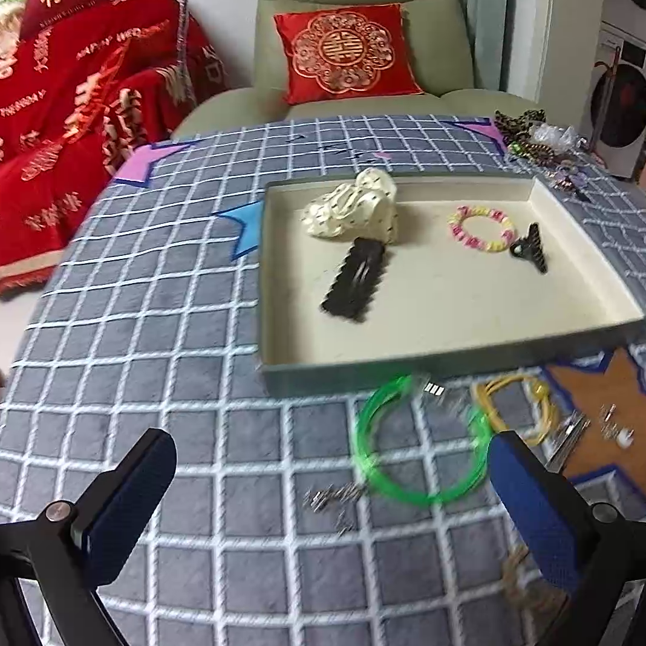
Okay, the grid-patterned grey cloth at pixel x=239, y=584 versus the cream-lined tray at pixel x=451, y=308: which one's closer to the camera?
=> The grid-patterned grey cloth, it seems.
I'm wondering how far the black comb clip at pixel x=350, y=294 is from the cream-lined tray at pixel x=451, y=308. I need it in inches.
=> It's about 2.9 in.
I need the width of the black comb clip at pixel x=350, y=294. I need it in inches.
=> About 1.2 in across.
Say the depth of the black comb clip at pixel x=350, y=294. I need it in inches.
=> The black comb clip at pixel x=350, y=294 sits about 10.4 in away.
